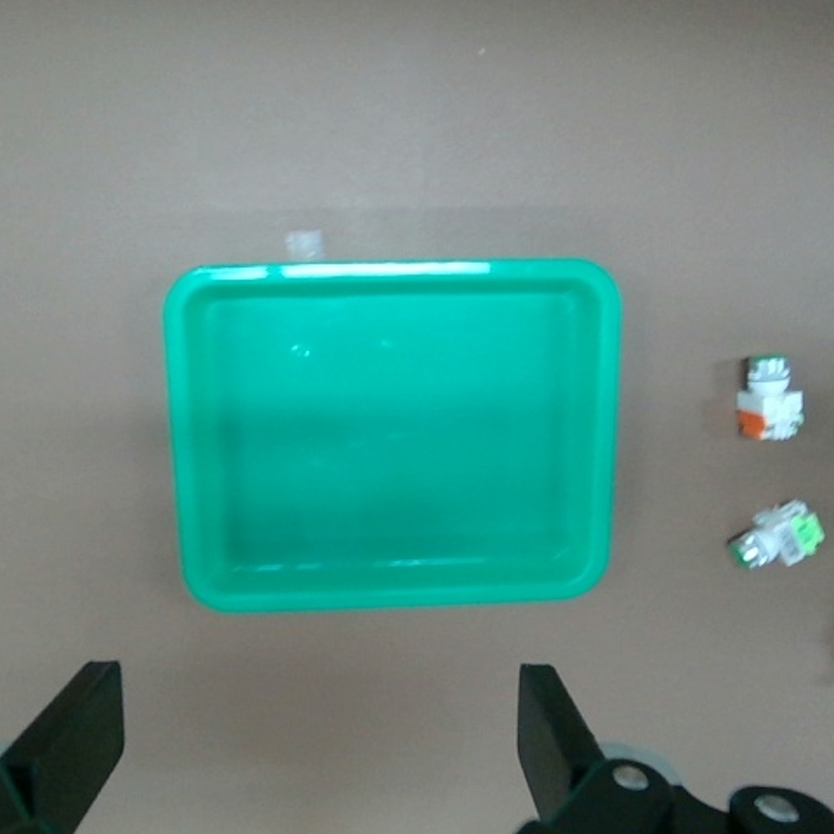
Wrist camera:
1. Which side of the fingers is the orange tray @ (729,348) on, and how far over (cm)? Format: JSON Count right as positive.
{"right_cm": null}
